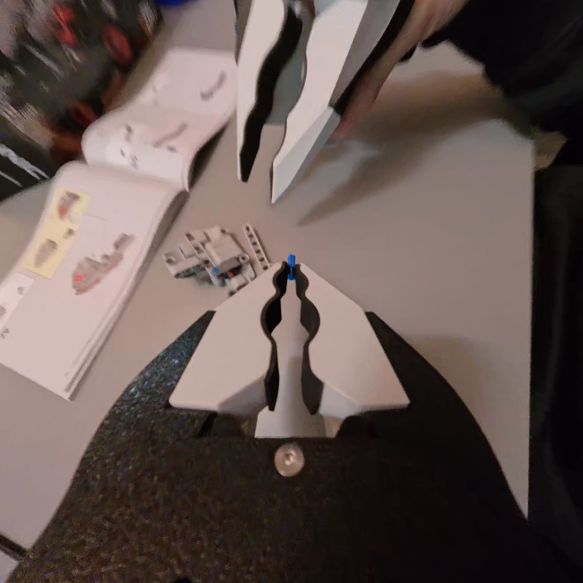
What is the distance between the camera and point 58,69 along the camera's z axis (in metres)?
0.24

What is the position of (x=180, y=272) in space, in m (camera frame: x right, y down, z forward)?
(-0.082, -0.014, 0.181)

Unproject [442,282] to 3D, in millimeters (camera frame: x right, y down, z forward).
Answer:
(109, -6, 176)

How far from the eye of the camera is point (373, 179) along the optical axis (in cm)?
21.1

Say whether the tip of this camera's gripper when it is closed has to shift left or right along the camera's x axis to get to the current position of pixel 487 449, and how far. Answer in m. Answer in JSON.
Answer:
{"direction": "right", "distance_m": 0.044}

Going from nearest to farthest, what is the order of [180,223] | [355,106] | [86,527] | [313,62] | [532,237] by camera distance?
1. [86,527]
2. [313,62]
3. [355,106]
4. [532,237]
5. [180,223]

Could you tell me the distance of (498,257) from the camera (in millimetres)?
176

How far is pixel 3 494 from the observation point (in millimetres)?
171

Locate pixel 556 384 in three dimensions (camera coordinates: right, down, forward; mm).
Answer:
(162, 57, 150)

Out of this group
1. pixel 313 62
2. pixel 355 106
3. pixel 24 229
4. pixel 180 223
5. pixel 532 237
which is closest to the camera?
pixel 313 62

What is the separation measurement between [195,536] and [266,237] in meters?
0.19

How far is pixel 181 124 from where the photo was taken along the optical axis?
25.1 cm

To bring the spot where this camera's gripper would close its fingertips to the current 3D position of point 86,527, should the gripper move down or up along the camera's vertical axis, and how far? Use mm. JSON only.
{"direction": "down", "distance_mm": 55}

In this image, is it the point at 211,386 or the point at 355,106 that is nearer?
the point at 211,386

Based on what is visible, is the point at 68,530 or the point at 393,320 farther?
the point at 393,320

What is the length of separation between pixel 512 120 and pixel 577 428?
9.38 inches

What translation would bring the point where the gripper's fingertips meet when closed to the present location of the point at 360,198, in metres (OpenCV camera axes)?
(0.059, -0.065, 0.054)

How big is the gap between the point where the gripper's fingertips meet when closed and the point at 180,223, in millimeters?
133

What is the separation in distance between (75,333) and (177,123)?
0.22 metres

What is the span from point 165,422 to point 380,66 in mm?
195

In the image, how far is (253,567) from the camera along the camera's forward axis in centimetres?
3.8

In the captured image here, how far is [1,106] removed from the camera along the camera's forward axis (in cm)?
20.7

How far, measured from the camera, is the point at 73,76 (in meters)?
0.25

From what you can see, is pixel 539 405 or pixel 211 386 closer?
pixel 211 386

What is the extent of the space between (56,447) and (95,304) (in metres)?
0.11

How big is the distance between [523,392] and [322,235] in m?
0.17

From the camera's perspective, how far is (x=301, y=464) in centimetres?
5.1
